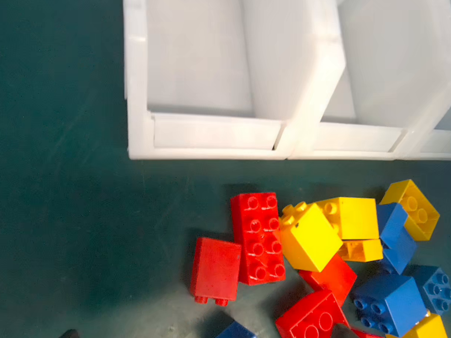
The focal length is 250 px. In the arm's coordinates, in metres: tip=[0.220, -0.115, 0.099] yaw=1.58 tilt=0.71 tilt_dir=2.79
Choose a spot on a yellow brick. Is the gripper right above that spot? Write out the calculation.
Yellow brick: at (351, 214)
Spot straight below the gripper: (164, 288)
Offset right in the picture ~ 0.145 m
Offset up in the picture ~ 0.050 m
Picture right, in the arm's axes = (cos(yaw), sin(yaw)) = (cos(1.58), sin(1.58)) = (-0.009, 1.000)
Picture up, in the arm's axes = (-sin(yaw), cos(yaw)) = (-1.000, -0.009)
Move = offset right * picture right + offset up * picture up = 0.145 * (-0.009, 1.000) + 0.050 * (-1.000, -0.009) = (-0.051, 0.145) m
Target = tip + move = (0.220, -0.115) + (-0.051, 0.145) = (0.169, 0.030) m
Distance to move = sqrt((-0.051)**2 + 0.145**2) = 0.154 m
Lined up (within 0.02 m)? 0.154 >= 0.02, so no
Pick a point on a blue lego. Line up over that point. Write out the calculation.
Blue lego: at (388, 302)
Spot straight below the gripper: (164, 288)
Offset right in the picture ~ 0.176 m
Offset up in the picture ~ -0.016 m
Picture right, in the arm's axes = (cos(yaw), sin(yaw)) = (cos(1.58), sin(1.58)) = (-0.009, 1.000)
Picture up, in the arm's axes = (-sin(yaw), cos(yaw)) = (-1.000, -0.009)
Move = offset right * picture right + offset up * picture up = 0.176 * (-0.009, 1.000) + (-0.016) * (-1.000, -0.009) = (0.014, 0.176) m
Target = tip + move = (0.220, -0.115) + (0.014, 0.176) = (0.234, 0.061) m
Distance to move = sqrt(0.014**2 + 0.176**2) = 0.177 m
Lined up already (within 0.02 m)? 0.177 >= 0.02, so no
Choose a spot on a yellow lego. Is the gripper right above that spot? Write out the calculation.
Yellow lego: at (403, 193)
Spot straight below the gripper: (164, 288)
Offset right in the picture ~ 0.222 m
Offset up in the picture ~ 0.071 m
Picture right, in the arm's axes = (cos(yaw), sin(yaw)) = (cos(1.58), sin(1.58)) = (-0.009, 1.000)
Picture up, in the arm's axes = (-sin(yaw), cos(yaw)) = (-1.000, -0.009)
Move = offset right * picture right + offset up * picture up = 0.222 * (-0.009, 1.000) + 0.071 * (-1.000, -0.009) = (-0.073, 0.221) m
Target = tip + move = (0.220, -0.115) + (-0.073, 0.221) = (0.147, 0.106) m
Distance to move = sqrt((-0.073)**2 + 0.221**2) = 0.233 m
Lined up (within 0.02 m)? 0.233 >= 0.02, so no
